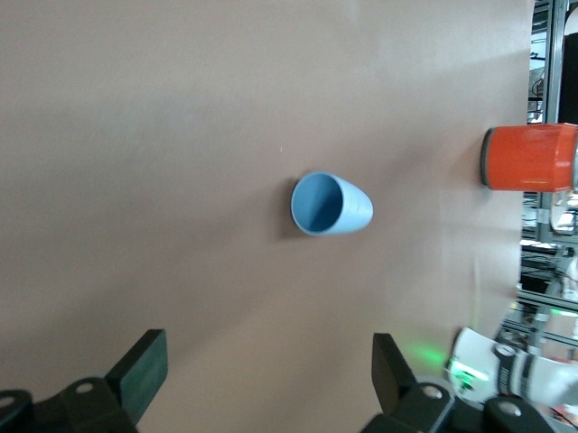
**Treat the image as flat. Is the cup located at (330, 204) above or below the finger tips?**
In the image, the cup located at (330, 204) is above the finger tips.

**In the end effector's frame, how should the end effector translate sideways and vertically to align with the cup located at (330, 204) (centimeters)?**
Move 6.3 cm to the right and 5.7 cm up.

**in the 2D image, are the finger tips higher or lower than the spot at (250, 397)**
The finger tips are higher in the 2D image.

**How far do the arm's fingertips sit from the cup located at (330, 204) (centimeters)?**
Something like 32.7 cm.

